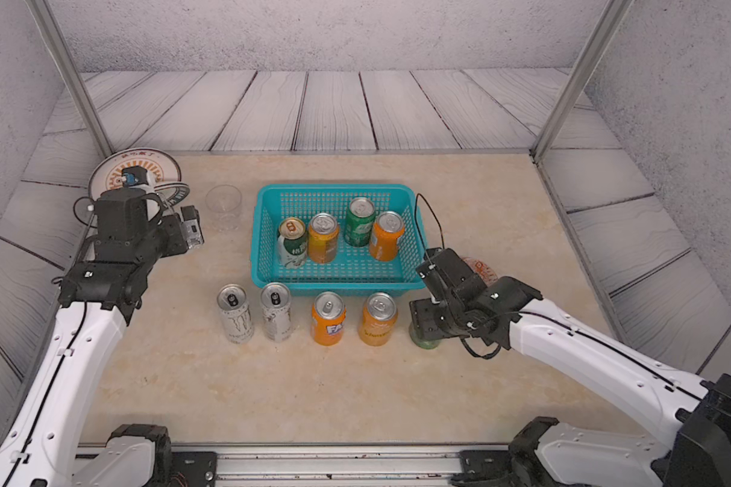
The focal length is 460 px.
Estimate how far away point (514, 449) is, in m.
0.669
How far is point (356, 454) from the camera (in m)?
0.775
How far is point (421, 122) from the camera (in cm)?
119.2
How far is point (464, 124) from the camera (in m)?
1.205
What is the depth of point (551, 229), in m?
1.074
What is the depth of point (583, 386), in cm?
50.5
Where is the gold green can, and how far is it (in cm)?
(292, 257), 96.2 cm
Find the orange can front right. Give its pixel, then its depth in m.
(378, 316), 0.822 m
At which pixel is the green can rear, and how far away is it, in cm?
(360, 220), 96.4 cm
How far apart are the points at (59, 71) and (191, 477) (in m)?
0.877
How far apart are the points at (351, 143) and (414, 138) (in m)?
0.174
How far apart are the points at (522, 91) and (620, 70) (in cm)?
20.6
